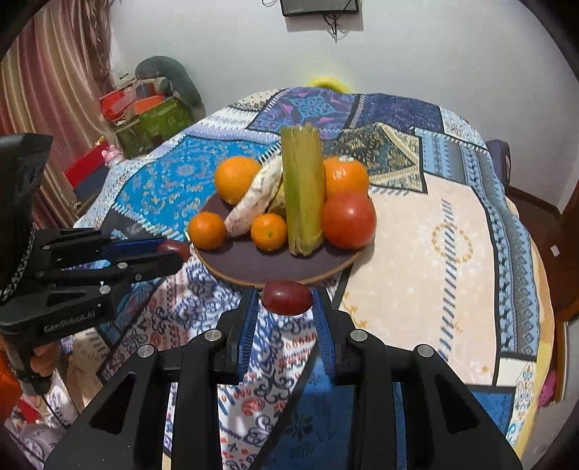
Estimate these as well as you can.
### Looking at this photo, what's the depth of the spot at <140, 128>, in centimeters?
I'd estimate 110.6 centimeters.

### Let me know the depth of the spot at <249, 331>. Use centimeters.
I'd estimate 8.7 centimeters.

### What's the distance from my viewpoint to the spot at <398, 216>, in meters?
Around 0.228 meters.

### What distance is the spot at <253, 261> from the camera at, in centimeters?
21.0 centimeters or so.

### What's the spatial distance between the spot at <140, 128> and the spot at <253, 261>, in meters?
My estimate is 1.471 meters.

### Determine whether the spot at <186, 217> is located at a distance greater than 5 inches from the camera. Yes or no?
yes

